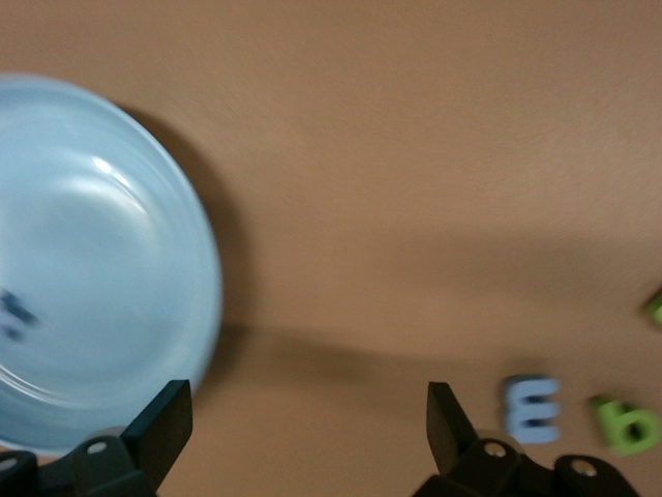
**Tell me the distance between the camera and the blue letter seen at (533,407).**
approximately 21.5 cm

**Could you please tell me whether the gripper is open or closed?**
The gripper is open, with a wide gap between its two fingers.

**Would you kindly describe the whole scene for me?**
A plain brown surface holds a round, light blue dish on the left, partly out of view, with a small dark mark or item visible in it. Small blue and green pieces, some shaped like letters, lie toward the lower right. Black gripper parts show along the bottom edge, and soft shadows fall across the surface.

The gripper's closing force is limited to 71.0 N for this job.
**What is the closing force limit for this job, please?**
71.0 N

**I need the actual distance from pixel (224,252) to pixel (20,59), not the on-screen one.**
approximately 15.3 cm

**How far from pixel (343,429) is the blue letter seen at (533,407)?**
approximately 10.5 cm

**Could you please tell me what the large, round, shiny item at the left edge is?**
It looks like a light blue plate or shallow bowl.

